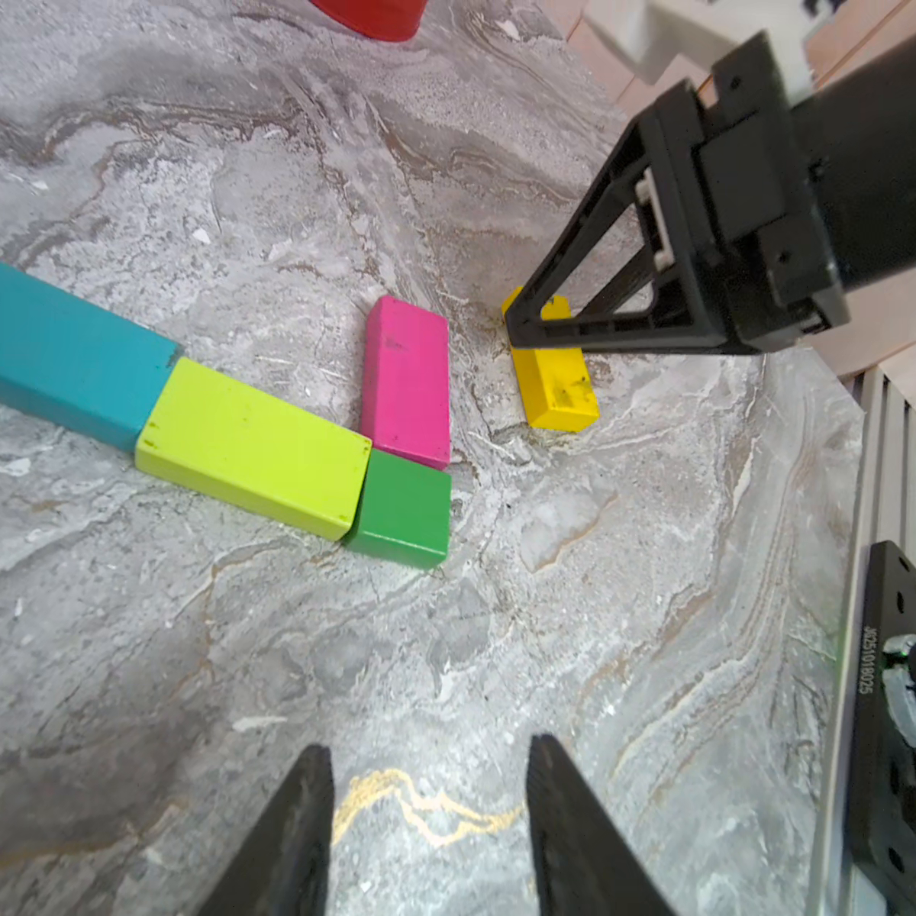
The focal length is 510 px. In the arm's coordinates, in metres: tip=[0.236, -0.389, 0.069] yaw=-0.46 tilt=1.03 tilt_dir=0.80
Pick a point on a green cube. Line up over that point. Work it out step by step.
Green cube: pixel (400, 509)
Going straight down, the gripper lands at: (339, 759)
Offset right in the image: about 0.009 m
Offset up in the image: about 0.063 m
Image right, in the arm's axes = (cos(yaw), sin(yaw)) = (cos(-0.46), sin(-0.46)) = (0.896, -0.444)
Image up, in the arm's axes = (-sin(yaw), cos(yaw)) = (0.444, 0.896)
Move = offset right * image right + offset up * image up = 0.009 * (0.896, -0.444) + 0.063 * (0.444, 0.896) = (0.036, 0.052) m
New position = tip + move = (0.236, -0.389) + (0.036, 0.052) = (0.272, -0.337) m
Length of the move = sqrt(0.036^2 + 0.052^2) = 0.063 m
Lined up to begin with (within 0.02 m)? 0.063 >= 0.02, so no
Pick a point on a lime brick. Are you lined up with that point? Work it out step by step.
Lime brick: pixel (255, 448)
Going straight down, the gripper lands at: (339, 759)
Offset right in the image: about -0.036 m
Offset up in the image: about 0.072 m
Image right, in the arm's axes = (cos(yaw), sin(yaw)) = (cos(-0.46), sin(-0.46)) = (0.896, -0.444)
Image up, in the arm's axes = (-sin(yaw), cos(yaw)) = (0.444, 0.896)
Move = offset right * image right + offset up * image up = -0.036 * (0.896, -0.444) + 0.072 * (0.444, 0.896) = (0.000, 0.080) m
New position = tip + move = (0.236, -0.389) + (0.000, 0.080) = (0.236, -0.309) m
Length of the move = sqrt(0.000^2 + 0.080^2) = 0.080 m
Lined up (within 0.02 m)? 0.080 >= 0.02, so no
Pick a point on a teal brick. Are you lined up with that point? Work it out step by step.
Teal brick: pixel (18, 341)
Going straight down, the gripper lands at: (339, 759)
Offset right in the image: about -0.094 m
Offset up in the image: about 0.084 m
Image right, in the arm's axes = (cos(yaw), sin(yaw)) = (cos(-0.46), sin(-0.46)) = (0.896, -0.444)
Image up, in the arm's axes = (-sin(yaw), cos(yaw)) = (0.444, 0.896)
Move = offset right * image right + offset up * image up = -0.094 * (0.896, -0.444) + 0.084 * (0.444, 0.896) = (-0.047, 0.117) m
New position = tip + move = (0.236, -0.389) + (-0.047, 0.117) = (0.189, -0.272) m
Length of the move = sqrt((-0.047)^2 + 0.117^2) = 0.126 m
Lined up (within 0.02 m)? 0.126 >= 0.02, so no
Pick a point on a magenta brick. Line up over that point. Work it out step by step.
Magenta brick: pixel (408, 379)
Going straight down, the gripper lands at: (339, 759)
Offset right in the image: about 0.010 m
Offset up in the image: about 0.109 m
Image right, in the arm's axes = (cos(yaw), sin(yaw)) = (cos(-0.46), sin(-0.46)) = (0.896, -0.444)
Image up, in the arm's axes = (-sin(yaw), cos(yaw)) = (0.444, 0.896)
Move = offset right * image right + offset up * image up = 0.010 * (0.896, -0.444) + 0.109 * (0.444, 0.896) = (0.057, 0.093) m
New position = tip + move = (0.236, -0.389) + (0.057, 0.093) = (0.293, -0.296) m
Length of the move = sqrt(0.057^2 + 0.093^2) = 0.109 m
Lined up to begin with (within 0.02 m)? 0.109 >= 0.02, so no
